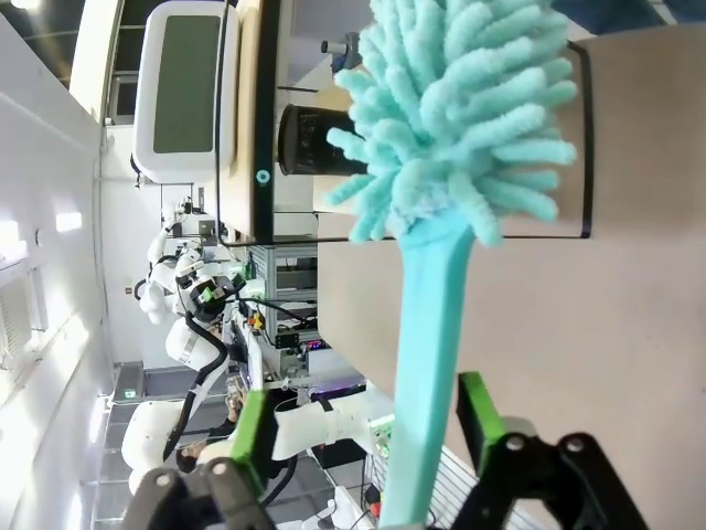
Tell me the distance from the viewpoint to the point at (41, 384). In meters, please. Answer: 2.60
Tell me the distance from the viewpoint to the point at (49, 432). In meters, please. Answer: 2.61
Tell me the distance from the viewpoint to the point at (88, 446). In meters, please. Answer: 3.58
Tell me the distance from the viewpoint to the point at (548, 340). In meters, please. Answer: 0.43
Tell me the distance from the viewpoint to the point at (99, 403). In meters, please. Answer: 4.40
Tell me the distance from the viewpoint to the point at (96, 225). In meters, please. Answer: 5.00
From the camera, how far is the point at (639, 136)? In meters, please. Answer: 0.30
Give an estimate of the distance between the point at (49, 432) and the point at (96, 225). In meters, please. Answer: 3.35
